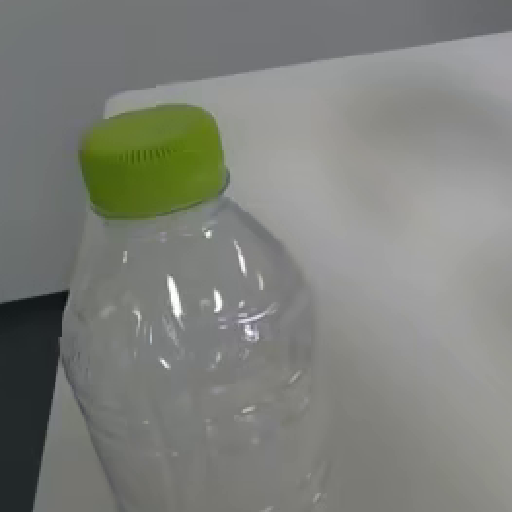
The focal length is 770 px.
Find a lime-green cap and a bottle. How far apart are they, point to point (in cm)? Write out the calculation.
Lime-green cap: pixel (172, 156), depth: about 15.7 cm
Bottle: pixel (191, 357), depth: about 16.7 cm
Offset across the image: about 4.1 cm
Depth offset = 16.7 - 15.7 = 1.0 cm
Total distance = sqrt(offset across the image^2 + depth offset^2) = sqrt(4.1^2 + 1.0^2) = 4.2 cm
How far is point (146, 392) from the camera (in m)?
0.169
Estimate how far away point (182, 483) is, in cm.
18.3
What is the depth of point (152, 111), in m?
0.172
